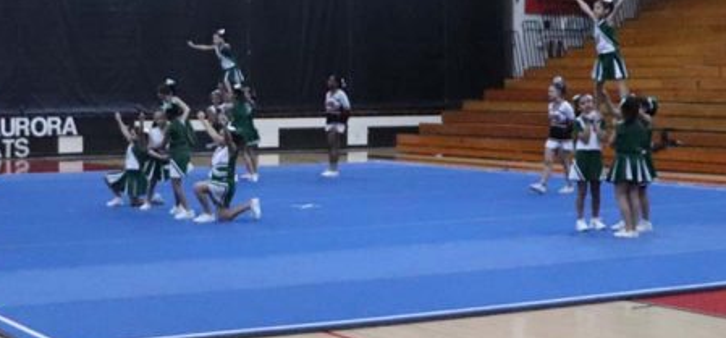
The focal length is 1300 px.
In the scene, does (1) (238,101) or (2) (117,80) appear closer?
(1) (238,101)

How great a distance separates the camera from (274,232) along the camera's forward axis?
15535 millimetres

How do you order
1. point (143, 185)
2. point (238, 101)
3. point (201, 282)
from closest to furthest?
point (201, 282), point (143, 185), point (238, 101)

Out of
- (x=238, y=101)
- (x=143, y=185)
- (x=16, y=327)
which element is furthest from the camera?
(x=238, y=101)

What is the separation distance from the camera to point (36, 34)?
31012mm

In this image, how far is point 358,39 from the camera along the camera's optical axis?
34.8 metres

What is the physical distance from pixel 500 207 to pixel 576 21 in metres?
20.4

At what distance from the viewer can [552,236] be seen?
48.8ft

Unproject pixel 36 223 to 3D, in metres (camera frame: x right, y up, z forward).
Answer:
(-4.10, -0.69, 16.40)

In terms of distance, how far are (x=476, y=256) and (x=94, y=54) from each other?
20.3 metres

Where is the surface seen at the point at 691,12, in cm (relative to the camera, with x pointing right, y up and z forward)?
(886, 423, 3468)

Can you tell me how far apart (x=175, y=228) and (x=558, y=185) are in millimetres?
8544

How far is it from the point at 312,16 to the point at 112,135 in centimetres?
619

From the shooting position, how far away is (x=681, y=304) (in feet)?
34.5

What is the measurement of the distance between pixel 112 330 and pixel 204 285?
6.97ft

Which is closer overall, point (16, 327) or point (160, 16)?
point (16, 327)

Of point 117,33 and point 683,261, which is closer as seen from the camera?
point 683,261

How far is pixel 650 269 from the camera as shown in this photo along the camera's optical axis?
1234 centimetres

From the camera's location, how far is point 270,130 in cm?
3374

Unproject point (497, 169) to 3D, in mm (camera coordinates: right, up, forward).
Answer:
(2787, 0, 26841)

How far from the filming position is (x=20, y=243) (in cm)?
1439

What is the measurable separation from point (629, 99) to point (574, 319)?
17.7ft

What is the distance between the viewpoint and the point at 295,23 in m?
34.0
